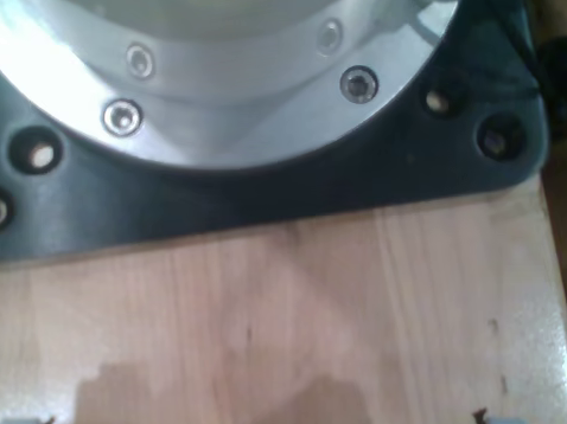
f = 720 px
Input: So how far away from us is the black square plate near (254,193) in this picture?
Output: Roughly 15.9 cm.
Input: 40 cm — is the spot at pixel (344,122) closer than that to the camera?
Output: yes
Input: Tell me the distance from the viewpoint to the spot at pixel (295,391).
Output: Maybe 17.3 cm.
